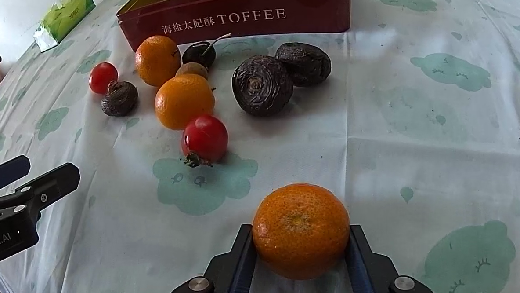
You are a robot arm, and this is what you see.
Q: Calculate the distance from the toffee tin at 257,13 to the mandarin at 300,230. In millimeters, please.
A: 184 mm
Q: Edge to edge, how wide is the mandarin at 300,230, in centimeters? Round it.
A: 4 cm
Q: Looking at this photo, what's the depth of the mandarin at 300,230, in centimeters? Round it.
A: 10 cm
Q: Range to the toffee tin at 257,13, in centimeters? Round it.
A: 20 cm
